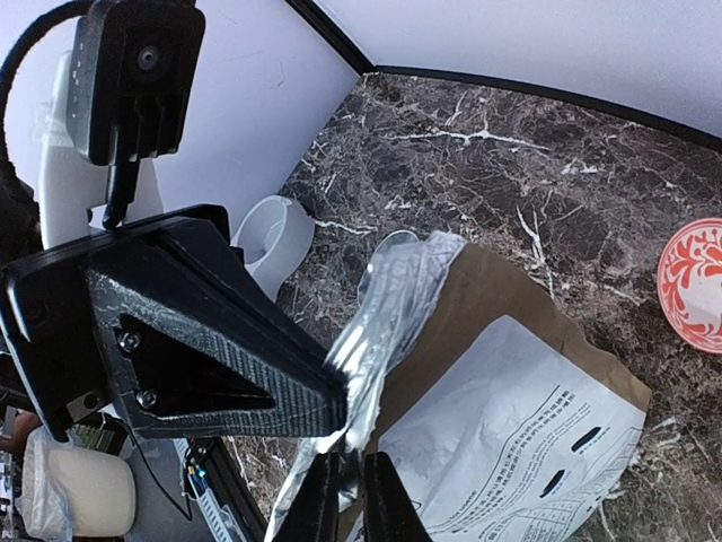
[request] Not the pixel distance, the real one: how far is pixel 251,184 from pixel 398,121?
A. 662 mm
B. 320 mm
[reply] B.
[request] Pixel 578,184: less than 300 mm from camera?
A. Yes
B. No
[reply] B.
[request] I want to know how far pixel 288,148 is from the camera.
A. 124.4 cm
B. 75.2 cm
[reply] B.
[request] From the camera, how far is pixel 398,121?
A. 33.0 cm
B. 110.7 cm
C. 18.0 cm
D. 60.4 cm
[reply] D.
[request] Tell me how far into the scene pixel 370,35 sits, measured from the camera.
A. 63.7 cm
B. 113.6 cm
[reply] A.
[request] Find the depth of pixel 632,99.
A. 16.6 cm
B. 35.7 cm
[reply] B.
